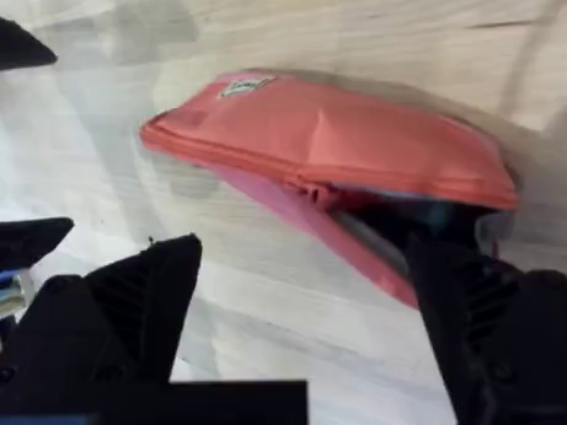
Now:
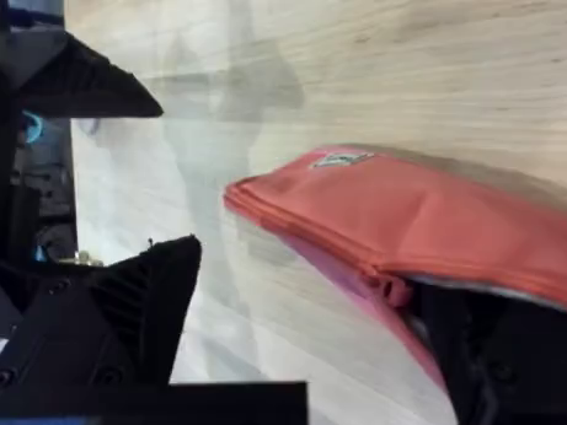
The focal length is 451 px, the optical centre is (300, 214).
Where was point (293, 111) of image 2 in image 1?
[188, 44]
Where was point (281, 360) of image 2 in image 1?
[220, 284]
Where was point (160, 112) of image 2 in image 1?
[55, 58]
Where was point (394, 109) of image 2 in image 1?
[283, 30]
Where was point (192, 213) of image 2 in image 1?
[106, 164]
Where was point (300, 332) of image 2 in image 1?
[233, 254]
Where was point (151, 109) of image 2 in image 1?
[46, 57]
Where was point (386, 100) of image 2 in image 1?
[275, 21]
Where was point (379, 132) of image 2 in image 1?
[273, 53]
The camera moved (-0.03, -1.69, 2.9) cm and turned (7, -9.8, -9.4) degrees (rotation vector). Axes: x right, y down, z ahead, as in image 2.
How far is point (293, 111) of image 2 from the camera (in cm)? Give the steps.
In image 1: (188, 44)
Lens distortion: small
Without the rotation = (188, 44) rotated by (-7, 9.8, 9.4) degrees = (293, 99)
Disparity in y = 99 - 111 = -12 px
Pixels from centre = 99 - 214 = -115 px
Depth = (focal length * move down - pixels from centre * move ahead) / disparity = (451 * (-1.69) - (-115) * 2.9) / (-12) = (-762.19 - (-333.5)) / (-12) = -428.69 / (-12) = 35.7 cm
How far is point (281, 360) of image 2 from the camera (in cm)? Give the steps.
In image 1: (220, 284)
Lens distortion: small
Without the rotation = (220, 284) rotated by (-7, 9.8, 9.4) degrees = (282, 332)
Disparity in y = 332 - 360 = -28 px
Pixels from centre = 332 - 214 = 118 px
Depth = (focal length * move down - pixels from centre * move ahead) / disparity = (451 * (-1.69) - 118 * 2.9) / (-28) = (-762.19 - 342.2) / (-28) = -1104.39 / (-28) = 39.4 cm
